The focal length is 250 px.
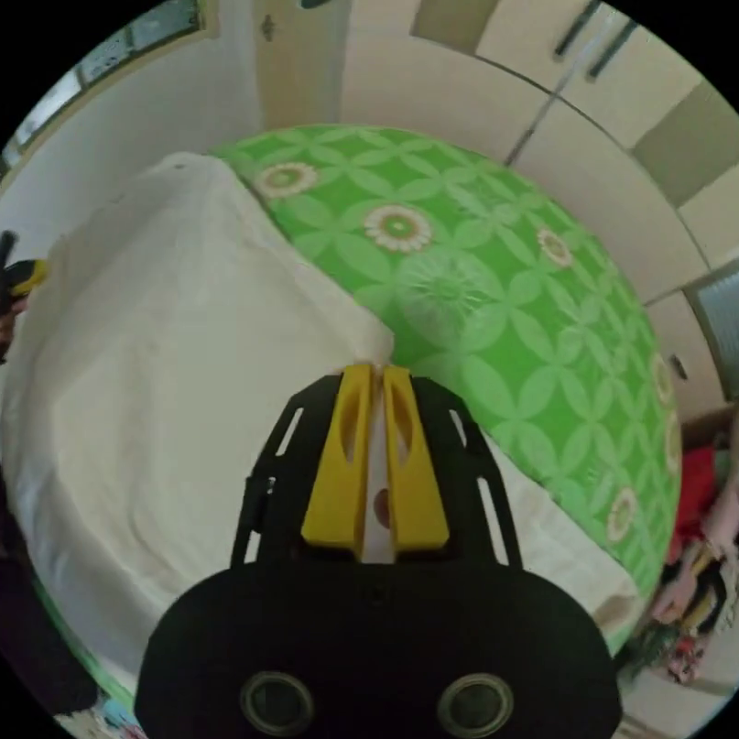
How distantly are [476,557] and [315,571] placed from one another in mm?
40

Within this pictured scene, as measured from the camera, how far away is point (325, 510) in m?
0.061

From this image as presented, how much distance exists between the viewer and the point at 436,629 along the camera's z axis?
0.100 feet

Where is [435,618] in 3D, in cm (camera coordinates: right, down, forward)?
(1.2, 4.8, 3.3)

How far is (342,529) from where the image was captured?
0.186 feet

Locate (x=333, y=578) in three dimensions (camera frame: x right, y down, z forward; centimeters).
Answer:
(-0.8, 4.3, 4.2)

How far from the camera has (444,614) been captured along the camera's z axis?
3.4 cm

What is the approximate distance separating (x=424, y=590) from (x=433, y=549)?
0.015 metres

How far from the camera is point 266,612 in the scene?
0.112ft

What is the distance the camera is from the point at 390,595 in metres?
0.038

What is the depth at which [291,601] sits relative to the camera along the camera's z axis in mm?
37

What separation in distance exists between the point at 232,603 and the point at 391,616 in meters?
0.034

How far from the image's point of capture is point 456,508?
61mm

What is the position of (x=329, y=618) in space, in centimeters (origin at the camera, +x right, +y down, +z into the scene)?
(-0.9, 4.8, 3.4)

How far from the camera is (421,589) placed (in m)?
0.039
